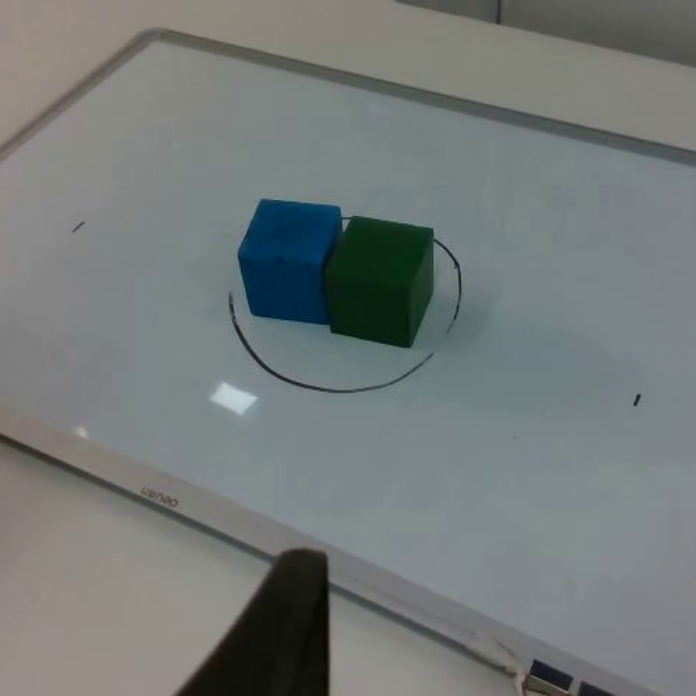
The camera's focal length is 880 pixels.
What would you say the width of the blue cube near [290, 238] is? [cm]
approximately 5.0 cm
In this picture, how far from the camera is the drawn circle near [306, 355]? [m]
approximately 0.502 m
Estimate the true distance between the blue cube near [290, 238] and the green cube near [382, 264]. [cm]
approximately 5.6 cm
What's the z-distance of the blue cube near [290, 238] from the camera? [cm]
approximately 49.3 cm
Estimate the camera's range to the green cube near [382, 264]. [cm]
approximately 47.7 cm
